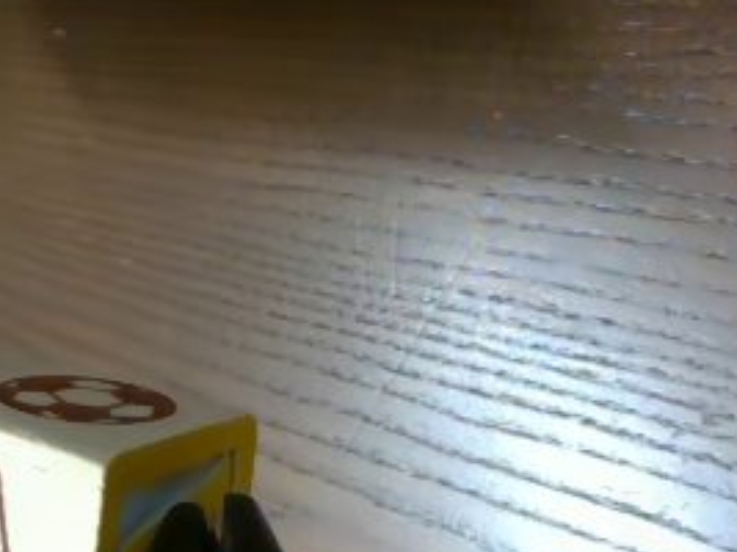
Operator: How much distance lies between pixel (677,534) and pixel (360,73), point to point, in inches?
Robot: 4 inches.
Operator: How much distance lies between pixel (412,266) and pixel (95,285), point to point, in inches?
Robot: 3 inches.
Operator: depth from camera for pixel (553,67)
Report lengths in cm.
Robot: 16 centimetres.
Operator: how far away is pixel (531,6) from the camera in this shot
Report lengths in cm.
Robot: 16 centimetres.
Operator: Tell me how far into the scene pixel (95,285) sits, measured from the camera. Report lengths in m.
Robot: 0.22 metres.
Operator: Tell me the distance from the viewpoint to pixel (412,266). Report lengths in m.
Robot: 0.18 metres.
